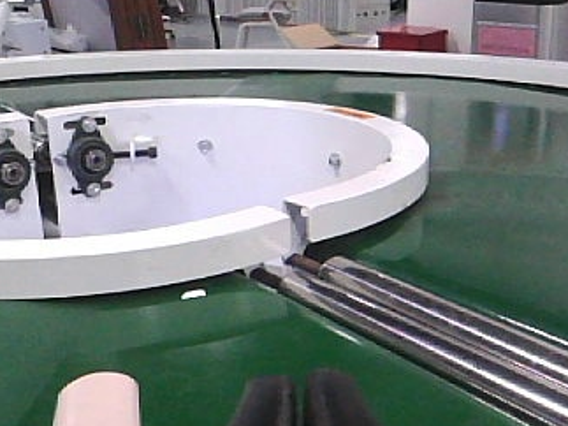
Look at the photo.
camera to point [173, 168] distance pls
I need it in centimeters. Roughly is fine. Depth: 117 centimeters.
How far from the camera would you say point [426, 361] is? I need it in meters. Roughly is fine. Roughly 0.54 meters.
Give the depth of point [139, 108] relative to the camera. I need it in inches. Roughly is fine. Approximately 46 inches.
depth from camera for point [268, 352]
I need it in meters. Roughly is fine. Its depth is about 0.55 meters.
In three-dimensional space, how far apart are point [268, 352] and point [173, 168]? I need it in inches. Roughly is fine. Approximately 26 inches.
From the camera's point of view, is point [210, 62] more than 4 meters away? No.
